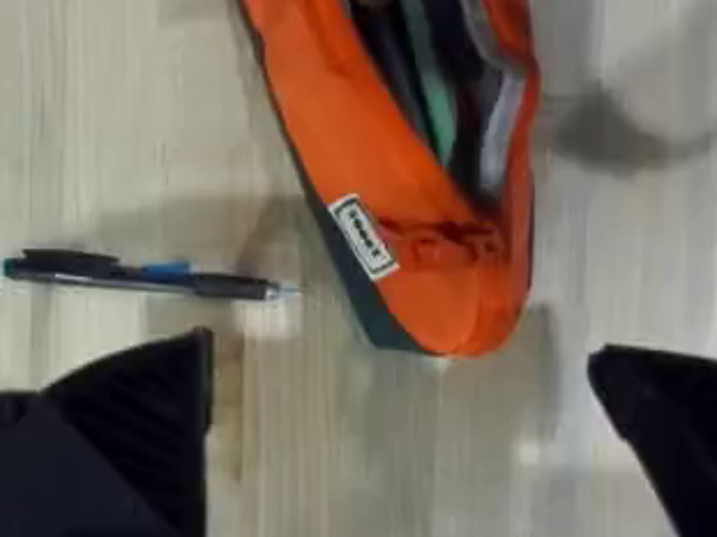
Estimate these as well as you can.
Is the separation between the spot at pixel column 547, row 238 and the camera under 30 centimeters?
No
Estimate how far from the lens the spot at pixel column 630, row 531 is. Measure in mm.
409
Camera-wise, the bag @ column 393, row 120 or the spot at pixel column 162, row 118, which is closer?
bag @ column 393, row 120
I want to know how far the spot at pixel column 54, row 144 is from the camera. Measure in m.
0.395
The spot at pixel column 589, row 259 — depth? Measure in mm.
412
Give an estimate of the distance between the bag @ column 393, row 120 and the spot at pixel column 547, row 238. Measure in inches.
4.8
